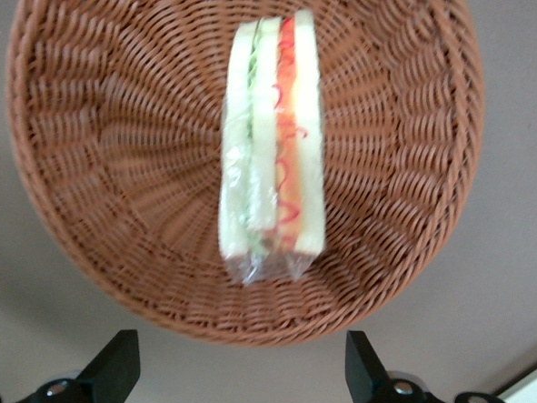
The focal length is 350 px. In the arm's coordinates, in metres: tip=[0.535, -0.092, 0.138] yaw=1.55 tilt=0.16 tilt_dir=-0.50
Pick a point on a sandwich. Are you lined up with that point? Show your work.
Sandwich: at (274, 136)
Where the gripper would land: (267, 238)
Offset right in the picture ≈ 0.012 m
Offset up in the picture ≈ 0.087 m
Picture right, in the arm's axes = (cos(yaw), sin(yaw)) = (cos(1.55), sin(1.55)) = (0.021, 1.000)
Picture up, in the arm's axes = (-sin(yaw), cos(yaw)) = (-1.000, 0.021)
Move = offset right × picture right + offset up × picture up = 0.012 × (0.021, 1.000) + 0.087 × (-1.000, 0.021) = (-0.087, 0.014) m
New position = tip + move = (0.535, -0.092) + (-0.087, 0.014) = (0.448, -0.078) m
Length of the move = √((-0.087)² + 0.014²) = 0.088 m
Lined up (within 0.02 m)? 0.088 ≥ 0.02, so no
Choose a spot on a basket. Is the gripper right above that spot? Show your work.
Basket: at (96, 182)
Where the gripper would land: (267, 238)
Offset right in the picture ≈ -0.129 m
Offset up in the picture ≈ 0.048 m
Picture right, in the arm's axes = (cos(yaw), sin(yaw)) = (cos(1.55), sin(1.55)) = (0.021, 1.000)
Picture up, in the arm's axes = (-sin(yaw), cos(yaw)) = (-1.000, 0.021)
Move = offset right × picture right + offset up × picture up = -0.129 × (0.021, 1.000) + 0.048 × (-1.000, 0.021) = (-0.051, -0.128) m
New position = tip + move = (0.535, -0.092) + (-0.051, -0.128) = (0.484, -0.220) m
Length of the move = √((-0.051)² + (-0.128)²) = 0.138 m
Lined up (within 0.02 m)? 0.138 ≥ 0.02, so no
